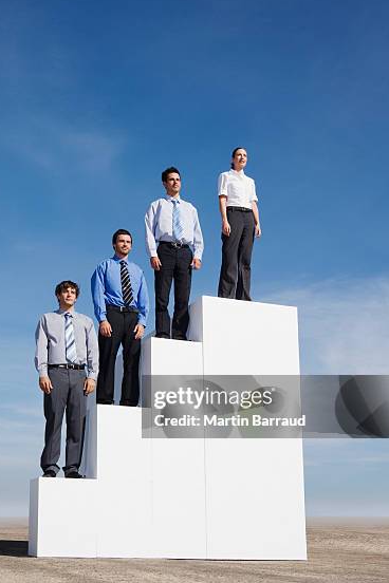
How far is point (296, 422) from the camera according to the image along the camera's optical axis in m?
9.66

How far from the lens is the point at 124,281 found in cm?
901

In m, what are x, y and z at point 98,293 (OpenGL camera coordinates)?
(-1.06, -0.02, -8.92)

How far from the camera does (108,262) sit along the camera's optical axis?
909cm

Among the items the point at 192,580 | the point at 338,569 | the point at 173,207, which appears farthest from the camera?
the point at 173,207

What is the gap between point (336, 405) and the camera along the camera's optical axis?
33.9 ft

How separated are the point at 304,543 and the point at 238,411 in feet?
5.59

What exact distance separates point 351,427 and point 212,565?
3.23m

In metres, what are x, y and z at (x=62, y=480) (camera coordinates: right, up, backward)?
(-1.34, -1.92, -8.19)

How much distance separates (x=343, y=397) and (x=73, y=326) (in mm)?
3922

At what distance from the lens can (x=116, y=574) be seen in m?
6.87

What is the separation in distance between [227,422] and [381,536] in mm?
6001

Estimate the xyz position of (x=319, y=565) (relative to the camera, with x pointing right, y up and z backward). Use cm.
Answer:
(133, -292, -854)

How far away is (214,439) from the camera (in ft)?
29.9

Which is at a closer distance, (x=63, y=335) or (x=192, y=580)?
(x=192, y=580)

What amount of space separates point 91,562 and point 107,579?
1216 millimetres

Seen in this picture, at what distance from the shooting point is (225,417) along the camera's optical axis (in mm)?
9293

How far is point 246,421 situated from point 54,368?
241 cm

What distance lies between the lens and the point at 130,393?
29.5ft

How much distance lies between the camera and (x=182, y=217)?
9430 millimetres

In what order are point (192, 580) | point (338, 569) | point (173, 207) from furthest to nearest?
point (173, 207) > point (338, 569) > point (192, 580)

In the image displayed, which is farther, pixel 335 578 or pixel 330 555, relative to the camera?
pixel 330 555
